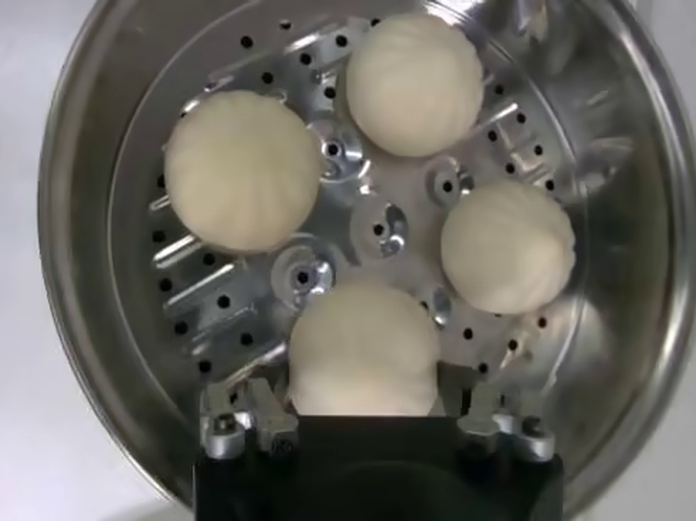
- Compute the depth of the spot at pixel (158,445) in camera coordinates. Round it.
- about 20 centimeters
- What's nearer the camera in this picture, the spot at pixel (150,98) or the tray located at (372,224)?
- the spot at pixel (150,98)
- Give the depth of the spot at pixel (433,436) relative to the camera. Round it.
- about 15 centimeters
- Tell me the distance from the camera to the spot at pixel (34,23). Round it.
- about 36 centimeters
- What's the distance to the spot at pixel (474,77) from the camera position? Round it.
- about 24 centimeters
